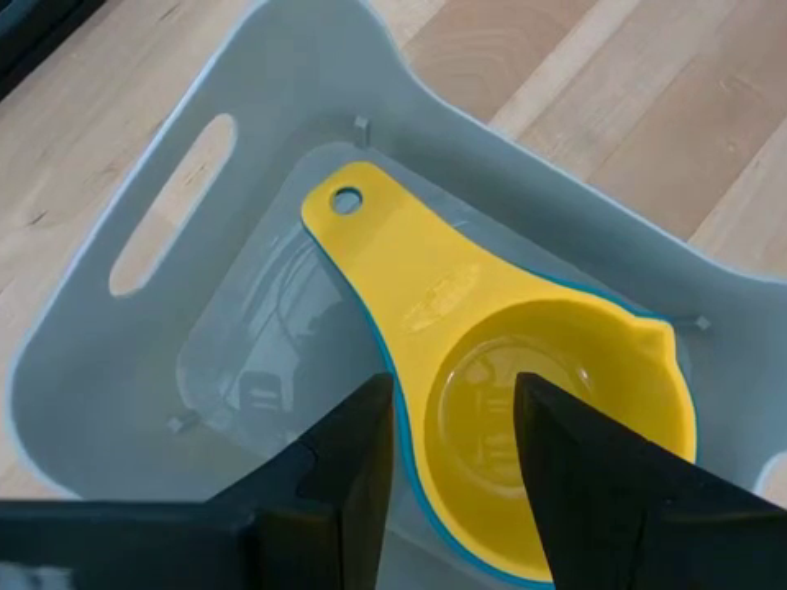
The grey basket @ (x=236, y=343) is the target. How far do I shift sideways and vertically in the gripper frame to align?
You'd move 73 millimeters to the left and 28 millimeters down.
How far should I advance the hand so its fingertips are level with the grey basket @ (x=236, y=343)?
The grey basket @ (x=236, y=343): 84 millimeters.
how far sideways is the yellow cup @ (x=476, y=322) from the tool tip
Roughly 10 millimeters to the right.
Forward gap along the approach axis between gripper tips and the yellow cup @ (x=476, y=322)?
That'd be 41 millimeters.
